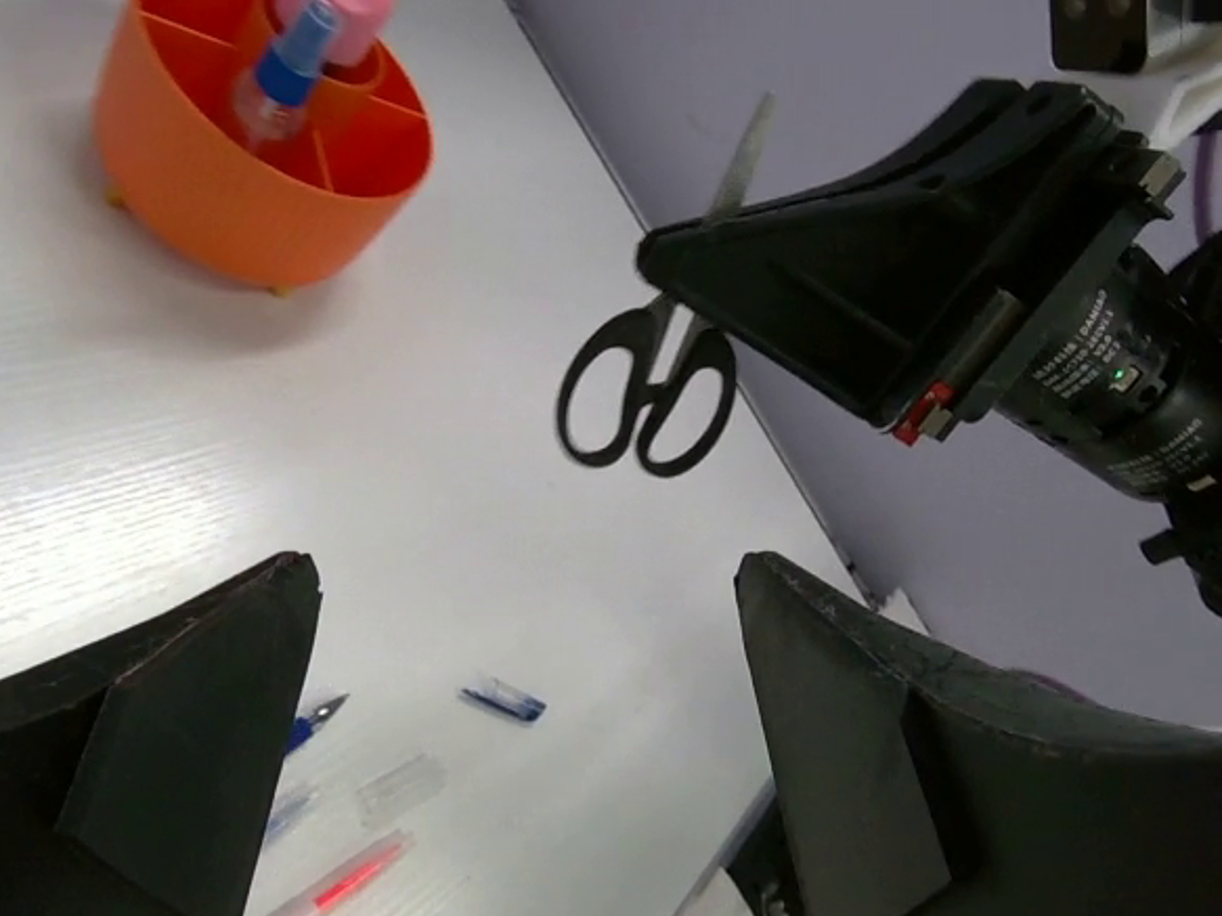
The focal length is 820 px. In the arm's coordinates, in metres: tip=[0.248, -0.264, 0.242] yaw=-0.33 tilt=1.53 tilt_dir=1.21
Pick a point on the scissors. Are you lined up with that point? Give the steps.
Scissors: pixel (638, 330)
Where the gripper would land if it went straight down: (138, 814)
Error right in the picture ≈ 0.045 m
Error up in the picture ≈ 0.097 m
Picture right, in the arm's axes = (cos(yaw), sin(yaw)) = (cos(-0.33), sin(-0.33)) = (0.946, -0.324)
Picture up, in the arm's axes = (-sin(yaw), cos(yaw)) = (0.324, 0.946)
Move = error right × picture right + error up × picture up = 0.045 × (0.946, -0.324) + 0.097 × (0.324, 0.946) = (0.074, 0.077) m
New position = tip + move = (0.248, -0.264) + (0.074, 0.077) = (0.322, -0.187) m
Distance to move = √(0.074² + 0.077²) = 0.107 m
Lined up (within 0.02 m)? 0.107 ≥ 0.02, so no
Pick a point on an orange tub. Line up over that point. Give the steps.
Orange tub: pixel (279, 223)
Where the gripper would land if it went straight down: (138, 814)
Error right in the picture ≈ -0.028 m (measured in the arm's xy plane; from this camera angle, the point appears right of the landing spot)
Error up in the picture ≈ 0.240 m
Picture right, in the arm's axes = (cos(yaw), sin(yaw)) = (cos(-0.33), sin(-0.33)) = (0.946, -0.324)
Picture up, in the arm's axes = (-sin(yaw), cos(yaw)) = (0.324, 0.946)
Move = error right × picture right + error up × picture up = -0.028 × (0.946, -0.324) + 0.240 × (0.324, 0.946) = (0.051, 0.236) m
New position = tip + move = (0.248, -0.264) + (0.051, 0.236) = (0.299, -0.028) m
Distance to move = √(0.051² + 0.236²) = 0.241 m
Lined up before the move (within 0.02 m)? 0.241 ≥ 0.02, so no
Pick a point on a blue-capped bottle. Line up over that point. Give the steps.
Blue-capped bottle: pixel (273, 89)
Where the gripper would land if it went straight down: (138, 814)
Error right in the picture ≈ -0.056 m (measured in the arm's xy plane; from this camera angle, the point appears right of the landing spot)
Error up in the picture ≈ 0.248 m
Picture right, in the arm's axes = (cos(yaw), sin(yaw)) = (cos(-0.33), sin(-0.33)) = (0.946, -0.324)
Picture up, in the arm's axes = (-sin(yaw), cos(yaw)) = (0.324, 0.946)
Move = error right × picture right + error up × picture up = -0.056 × (0.946, -0.324) + 0.248 × (0.324, 0.946) = (0.027, 0.253) m
New position = tip + move = (0.248, -0.264) + (0.027, 0.253) = (0.275, -0.011) m
Distance to move = √(0.027² + 0.253²) = 0.254 m
Lined up before the move (within 0.02 m)? 0.254 ≥ 0.02, so no
